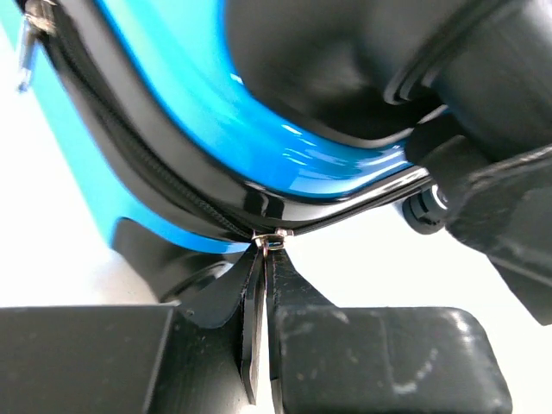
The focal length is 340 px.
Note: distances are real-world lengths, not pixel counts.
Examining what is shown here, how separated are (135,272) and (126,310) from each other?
19.2 centimetres

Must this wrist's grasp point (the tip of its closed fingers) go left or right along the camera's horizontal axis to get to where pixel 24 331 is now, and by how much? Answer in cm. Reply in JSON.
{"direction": "left", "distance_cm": 1.9}

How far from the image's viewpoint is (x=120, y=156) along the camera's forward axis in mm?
131

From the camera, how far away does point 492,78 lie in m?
0.08

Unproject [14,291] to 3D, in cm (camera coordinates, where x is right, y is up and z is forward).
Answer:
(-13.6, -4.1, 17.2)

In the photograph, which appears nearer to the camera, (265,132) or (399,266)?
(265,132)

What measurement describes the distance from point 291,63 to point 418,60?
0.03 meters

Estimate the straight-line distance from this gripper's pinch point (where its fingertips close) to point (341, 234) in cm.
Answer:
18.9

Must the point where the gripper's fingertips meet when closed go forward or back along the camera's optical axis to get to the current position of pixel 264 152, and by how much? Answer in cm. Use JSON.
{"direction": "back", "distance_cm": 4.0}

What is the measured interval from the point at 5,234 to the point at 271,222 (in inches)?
6.02

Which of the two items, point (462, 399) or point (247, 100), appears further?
point (247, 100)

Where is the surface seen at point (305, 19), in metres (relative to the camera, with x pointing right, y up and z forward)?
(0.007, 0.048, 0.083)

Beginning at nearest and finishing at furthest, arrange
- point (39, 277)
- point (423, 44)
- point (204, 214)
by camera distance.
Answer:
point (423, 44) → point (204, 214) → point (39, 277)

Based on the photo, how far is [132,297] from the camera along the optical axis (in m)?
0.20

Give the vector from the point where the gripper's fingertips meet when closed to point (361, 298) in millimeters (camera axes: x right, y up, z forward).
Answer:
(80, -61, 150)

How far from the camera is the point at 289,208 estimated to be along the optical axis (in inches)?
5.21

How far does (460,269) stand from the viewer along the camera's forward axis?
1.329ft

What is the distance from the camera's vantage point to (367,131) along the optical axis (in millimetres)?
107

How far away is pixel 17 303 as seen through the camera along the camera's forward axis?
171mm

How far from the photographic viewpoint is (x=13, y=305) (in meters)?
0.17

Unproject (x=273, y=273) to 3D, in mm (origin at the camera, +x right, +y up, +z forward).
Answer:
(-1, -19, 105)

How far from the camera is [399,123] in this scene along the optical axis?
10.8cm

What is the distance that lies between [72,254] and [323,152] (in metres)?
0.16

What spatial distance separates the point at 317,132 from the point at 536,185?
5.9cm

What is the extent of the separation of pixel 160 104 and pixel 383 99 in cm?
6.9

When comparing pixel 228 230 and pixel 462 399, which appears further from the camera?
pixel 228 230

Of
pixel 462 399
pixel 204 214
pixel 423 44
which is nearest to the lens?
pixel 462 399
